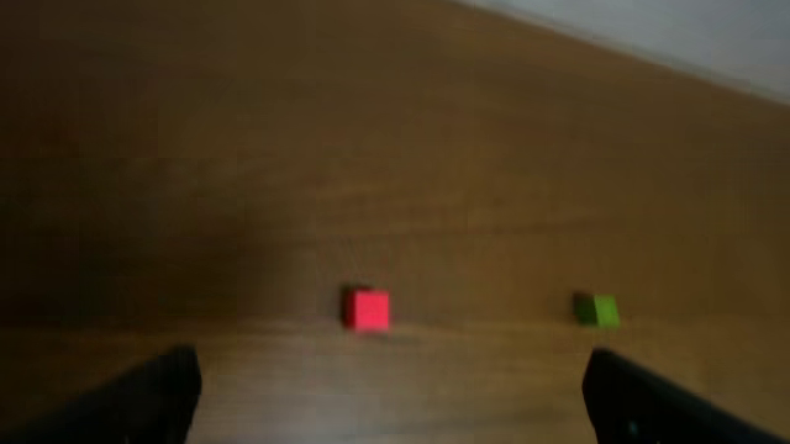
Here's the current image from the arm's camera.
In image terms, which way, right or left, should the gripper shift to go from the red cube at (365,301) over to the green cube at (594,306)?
Right.
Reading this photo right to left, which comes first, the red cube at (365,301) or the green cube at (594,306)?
The green cube.
